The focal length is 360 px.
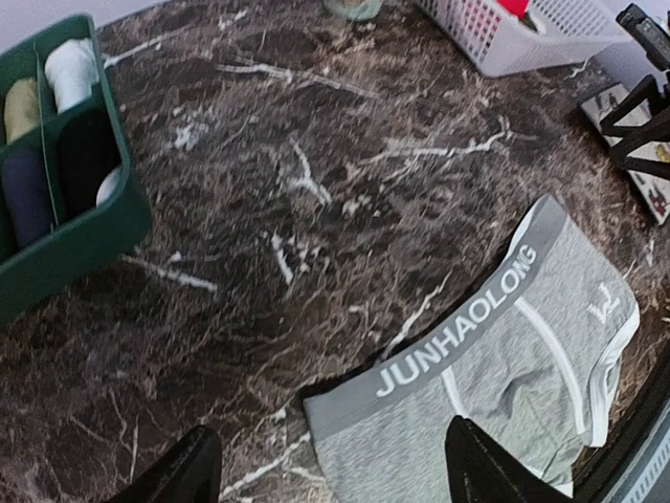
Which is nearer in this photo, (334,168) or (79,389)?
(79,389)

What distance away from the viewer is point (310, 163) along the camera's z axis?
0.986ft

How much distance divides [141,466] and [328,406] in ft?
0.481

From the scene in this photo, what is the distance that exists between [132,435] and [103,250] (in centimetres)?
13.5

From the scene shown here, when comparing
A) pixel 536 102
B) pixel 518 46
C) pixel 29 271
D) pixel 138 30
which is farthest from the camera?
pixel 536 102

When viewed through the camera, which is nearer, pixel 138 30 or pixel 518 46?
pixel 518 46

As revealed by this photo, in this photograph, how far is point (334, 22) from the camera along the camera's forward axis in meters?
0.372

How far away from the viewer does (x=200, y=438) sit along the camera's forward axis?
8.2cm

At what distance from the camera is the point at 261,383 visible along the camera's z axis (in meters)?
0.239

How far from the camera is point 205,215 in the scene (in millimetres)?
273

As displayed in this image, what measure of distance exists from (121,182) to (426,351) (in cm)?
23.5

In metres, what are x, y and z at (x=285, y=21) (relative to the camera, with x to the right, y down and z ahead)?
(-0.048, -0.272, 0.362)

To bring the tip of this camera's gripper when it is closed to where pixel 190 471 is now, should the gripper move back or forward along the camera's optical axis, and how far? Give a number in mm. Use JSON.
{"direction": "back", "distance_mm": 24}

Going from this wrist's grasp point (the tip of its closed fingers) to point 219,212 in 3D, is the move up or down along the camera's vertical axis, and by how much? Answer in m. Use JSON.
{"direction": "up", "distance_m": 0.086}

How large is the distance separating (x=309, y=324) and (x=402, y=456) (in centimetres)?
12.1

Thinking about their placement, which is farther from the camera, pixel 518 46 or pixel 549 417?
pixel 518 46

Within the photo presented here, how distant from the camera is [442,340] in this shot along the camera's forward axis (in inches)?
10.22

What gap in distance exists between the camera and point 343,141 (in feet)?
1.026

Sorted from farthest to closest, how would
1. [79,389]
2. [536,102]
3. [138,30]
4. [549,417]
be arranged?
[536,102] > [138,30] > [549,417] > [79,389]

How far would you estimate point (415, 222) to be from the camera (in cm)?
29.6

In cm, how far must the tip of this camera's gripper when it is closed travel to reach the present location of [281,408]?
15.7

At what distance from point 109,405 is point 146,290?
9.3cm

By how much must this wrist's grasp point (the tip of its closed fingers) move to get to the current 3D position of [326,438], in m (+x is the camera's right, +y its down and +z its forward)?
(-0.002, 0.076, 0.137)

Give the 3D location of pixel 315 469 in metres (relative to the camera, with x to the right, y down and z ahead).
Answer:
(-0.007, 0.154, 0.223)

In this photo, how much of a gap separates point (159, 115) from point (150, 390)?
0.793 feet

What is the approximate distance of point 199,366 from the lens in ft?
0.777

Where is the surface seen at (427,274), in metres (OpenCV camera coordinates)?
(0.082, 0.017, 0.282)
